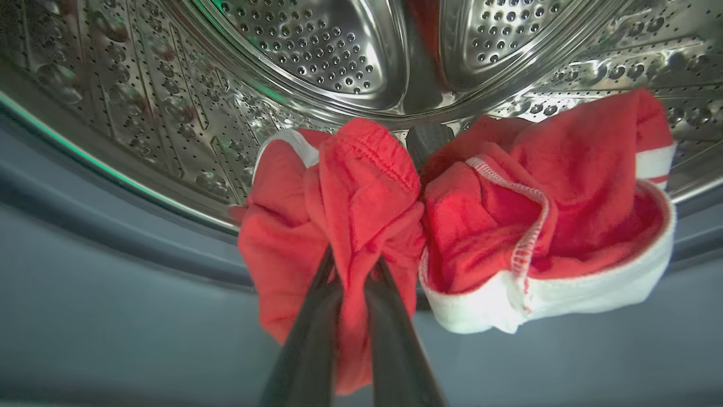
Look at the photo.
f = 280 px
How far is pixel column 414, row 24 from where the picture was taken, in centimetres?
30.5 centimetres
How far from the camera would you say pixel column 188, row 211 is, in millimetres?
136 millimetres
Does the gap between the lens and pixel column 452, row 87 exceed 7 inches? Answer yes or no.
yes
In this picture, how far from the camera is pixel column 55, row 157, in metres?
0.095 metres
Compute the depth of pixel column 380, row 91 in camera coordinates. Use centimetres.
36.5 centimetres
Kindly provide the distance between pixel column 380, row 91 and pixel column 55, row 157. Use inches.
12.9 inches
